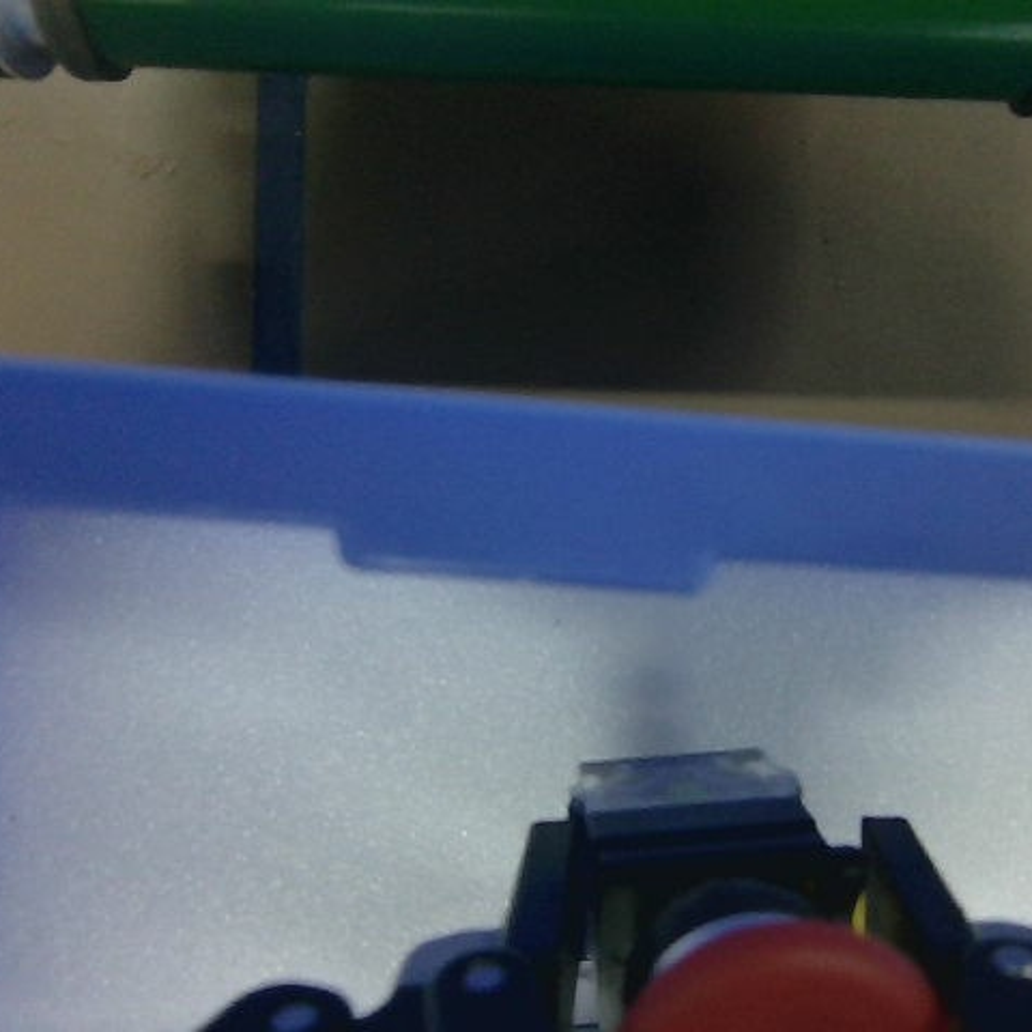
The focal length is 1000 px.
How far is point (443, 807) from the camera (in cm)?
20.0
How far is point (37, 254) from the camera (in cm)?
21.3
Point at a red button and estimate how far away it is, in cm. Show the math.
Location: (777, 972)
Edge pixels: (658, 975), (923, 975)
Size in pixels = 923 - 658 = 265 px
Real size ≈ 3.1 cm
Depth = focal length · real size / size in pixels = 1000 · 3.1 / 265 = 11.7 cm
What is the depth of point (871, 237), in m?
0.221
